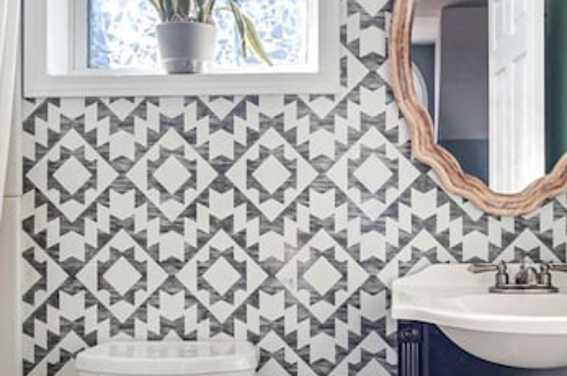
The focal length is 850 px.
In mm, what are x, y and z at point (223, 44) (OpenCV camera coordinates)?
(-170, -406, 2442)

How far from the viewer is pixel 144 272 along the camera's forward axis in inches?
90.0

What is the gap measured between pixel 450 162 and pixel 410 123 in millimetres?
143

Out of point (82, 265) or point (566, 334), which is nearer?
point (566, 334)

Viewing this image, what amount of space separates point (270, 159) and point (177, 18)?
440mm

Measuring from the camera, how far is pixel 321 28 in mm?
2208

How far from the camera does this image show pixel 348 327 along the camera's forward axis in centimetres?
221

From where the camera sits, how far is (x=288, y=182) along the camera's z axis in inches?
87.9

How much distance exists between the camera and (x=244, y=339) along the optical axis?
225cm

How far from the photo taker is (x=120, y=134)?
2288 mm

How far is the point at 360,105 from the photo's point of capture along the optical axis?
221cm

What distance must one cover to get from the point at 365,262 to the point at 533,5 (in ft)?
2.58

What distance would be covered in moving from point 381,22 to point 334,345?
2.81 ft

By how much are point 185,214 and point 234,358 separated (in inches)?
17.1

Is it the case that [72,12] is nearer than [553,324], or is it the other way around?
[553,324]

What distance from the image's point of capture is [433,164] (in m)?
2.16

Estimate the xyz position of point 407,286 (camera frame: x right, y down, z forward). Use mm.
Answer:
(315, 251, 2136)

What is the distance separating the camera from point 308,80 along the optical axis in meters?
2.21

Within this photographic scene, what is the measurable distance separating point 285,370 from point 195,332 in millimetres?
257

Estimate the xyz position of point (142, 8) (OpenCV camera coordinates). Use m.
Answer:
(-0.40, -0.51, 2.48)

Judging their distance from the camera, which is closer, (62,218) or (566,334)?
(566,334)
